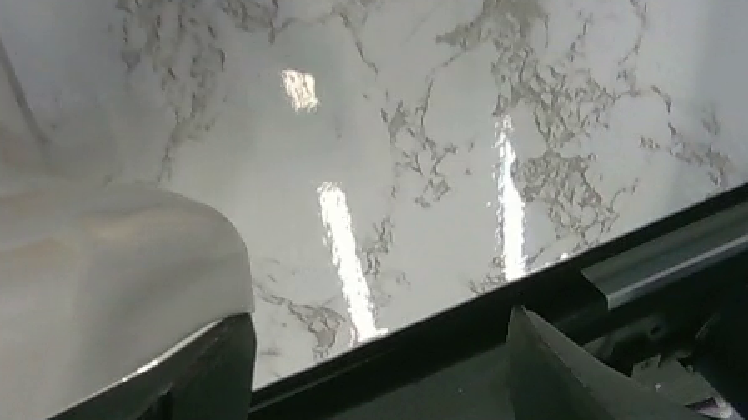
Question: aligned with the white cloth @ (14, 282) within 40 mm?
Answer: No.

Question: In the direction the gripper is pointing, how far off is the white cloth, in millimetres?
Answer: About 10 mm, forward only.

